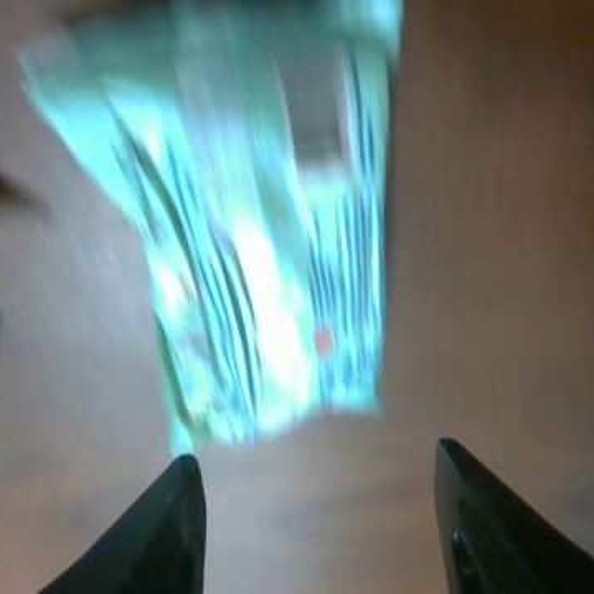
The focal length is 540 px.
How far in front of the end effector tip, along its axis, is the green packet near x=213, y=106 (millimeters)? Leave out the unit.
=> 50
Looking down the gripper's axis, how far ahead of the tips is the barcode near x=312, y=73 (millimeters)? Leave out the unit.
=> 55
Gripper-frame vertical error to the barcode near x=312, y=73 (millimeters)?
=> up 67
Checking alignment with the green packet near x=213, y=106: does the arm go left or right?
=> left
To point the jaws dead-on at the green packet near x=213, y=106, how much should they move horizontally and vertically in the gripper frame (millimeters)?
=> left 19; up 60
